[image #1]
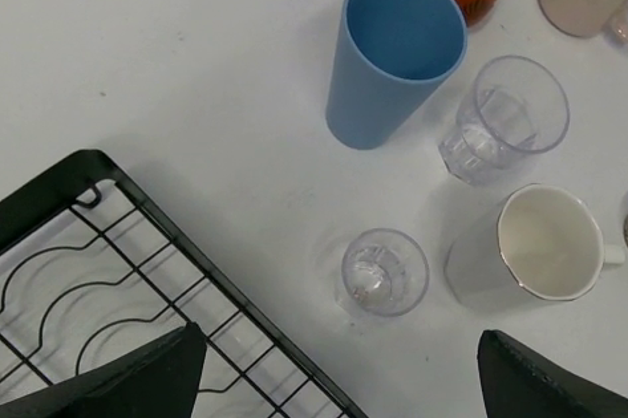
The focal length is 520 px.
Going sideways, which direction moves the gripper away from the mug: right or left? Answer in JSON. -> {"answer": "left"}
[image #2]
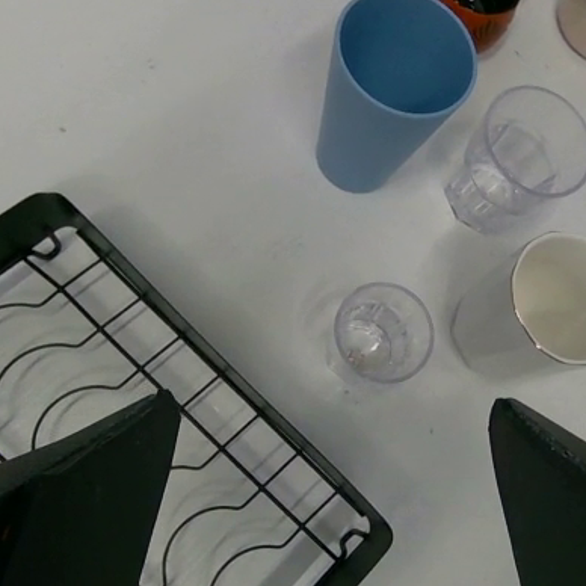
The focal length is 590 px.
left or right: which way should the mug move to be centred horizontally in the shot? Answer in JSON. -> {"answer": "left"}
